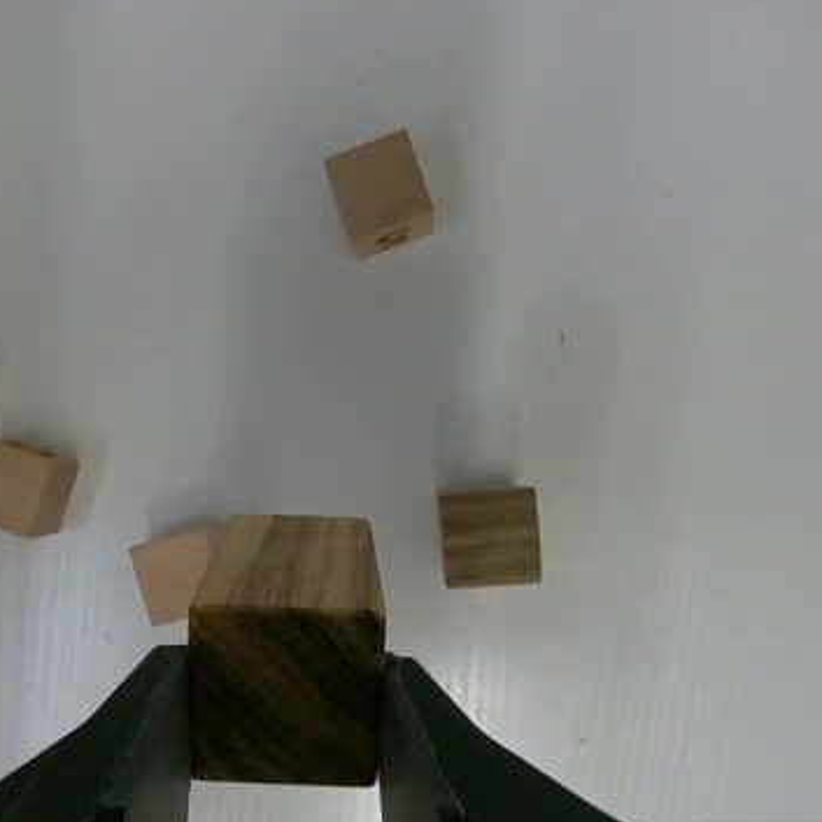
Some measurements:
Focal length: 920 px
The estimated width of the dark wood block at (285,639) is 3 centimetres.
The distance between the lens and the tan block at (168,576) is 32 centimetres.
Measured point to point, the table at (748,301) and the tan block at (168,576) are 23 centimetres apart.
